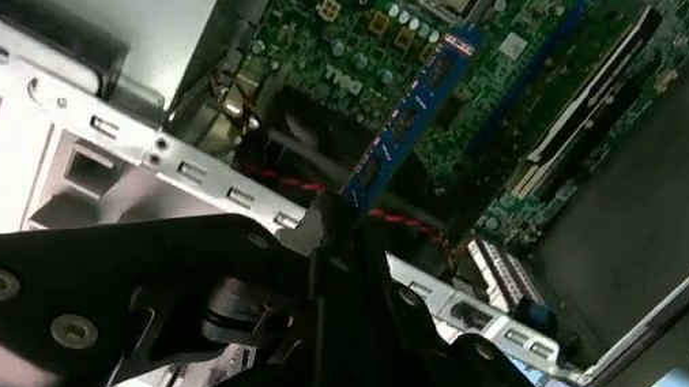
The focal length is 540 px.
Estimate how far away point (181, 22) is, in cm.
20.4
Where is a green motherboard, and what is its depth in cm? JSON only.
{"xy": [347, 26], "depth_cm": 33.2}
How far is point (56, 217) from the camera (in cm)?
38.9
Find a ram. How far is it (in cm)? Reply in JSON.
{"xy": [417, 112], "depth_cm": 14.8}
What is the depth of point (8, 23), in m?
0.20
